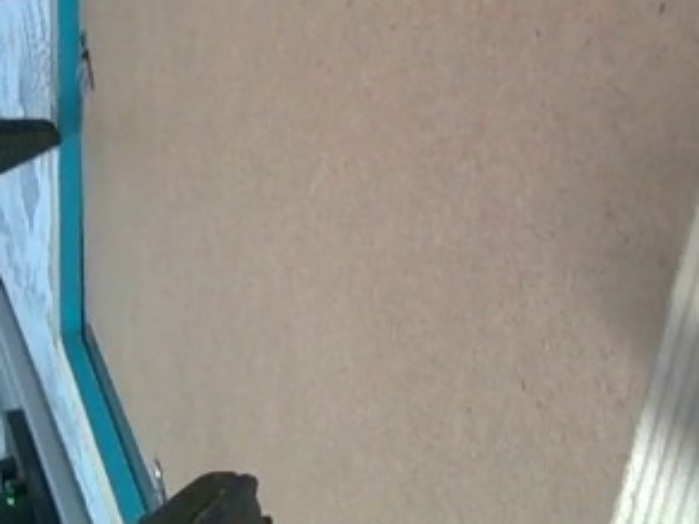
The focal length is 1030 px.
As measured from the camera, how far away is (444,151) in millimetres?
161

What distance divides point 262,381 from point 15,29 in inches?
16.45

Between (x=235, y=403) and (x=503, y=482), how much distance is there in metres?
0.133

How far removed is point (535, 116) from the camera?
0.135 m

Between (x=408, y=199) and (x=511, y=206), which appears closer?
(x=511, y=206)

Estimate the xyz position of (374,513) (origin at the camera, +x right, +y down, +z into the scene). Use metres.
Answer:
(0.006, 0.047, 0.203)

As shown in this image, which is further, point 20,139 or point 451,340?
point 20,139

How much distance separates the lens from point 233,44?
0.815 ft

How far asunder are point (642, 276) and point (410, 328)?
2.61 inches

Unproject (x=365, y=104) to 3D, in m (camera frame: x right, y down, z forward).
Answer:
(0.003, -0.028, 0.185)

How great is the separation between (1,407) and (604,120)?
0.745m

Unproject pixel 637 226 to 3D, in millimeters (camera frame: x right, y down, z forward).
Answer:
(34, -4, 118)

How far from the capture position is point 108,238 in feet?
1.354

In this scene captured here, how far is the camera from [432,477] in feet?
0.584

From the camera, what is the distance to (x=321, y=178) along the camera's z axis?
8.20 inches

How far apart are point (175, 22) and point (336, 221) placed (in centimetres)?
11.4

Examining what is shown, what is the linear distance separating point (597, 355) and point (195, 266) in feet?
0.617

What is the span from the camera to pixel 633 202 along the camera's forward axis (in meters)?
0.118

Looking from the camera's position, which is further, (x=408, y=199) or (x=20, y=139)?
(x=20, y=139)

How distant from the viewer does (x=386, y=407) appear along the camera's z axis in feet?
0.633

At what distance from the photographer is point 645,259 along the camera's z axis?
117 mm

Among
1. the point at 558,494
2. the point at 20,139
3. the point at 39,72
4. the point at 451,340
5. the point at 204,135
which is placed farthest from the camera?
the point at 39,72

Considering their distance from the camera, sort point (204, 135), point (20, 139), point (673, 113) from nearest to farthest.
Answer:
point (673, 113) → point (204, 135) → point (20, 139)
